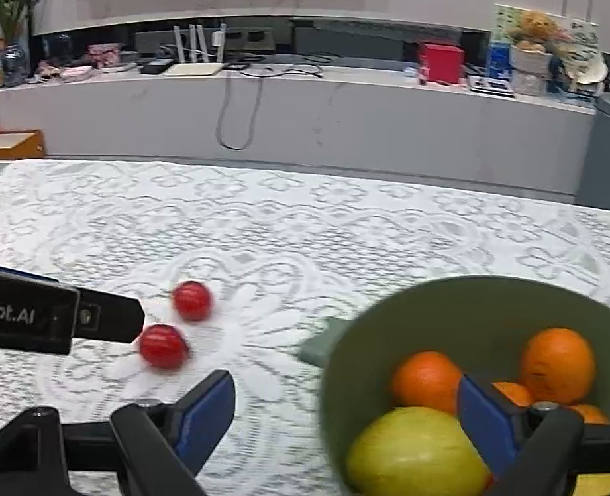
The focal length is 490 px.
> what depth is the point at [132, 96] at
around 169.6 cm
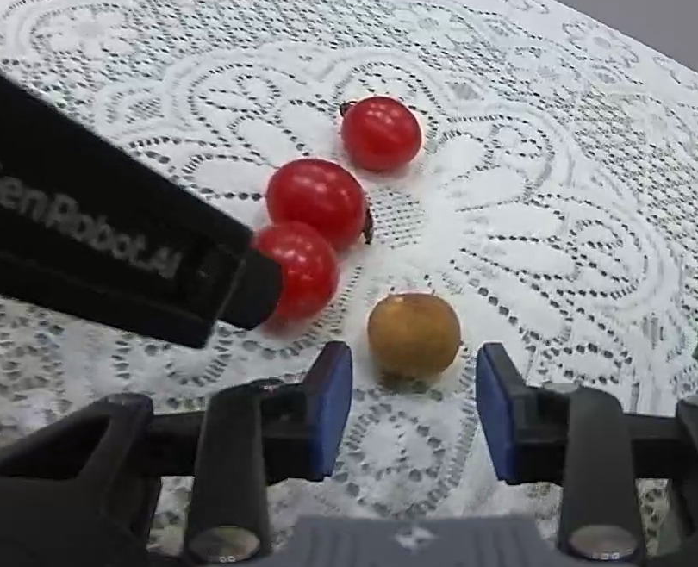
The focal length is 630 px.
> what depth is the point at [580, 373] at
around 21.6 cm
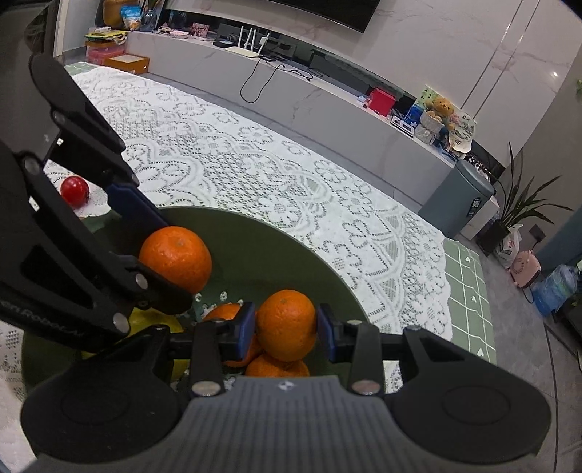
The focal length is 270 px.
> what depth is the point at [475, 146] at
around 133.2 cm
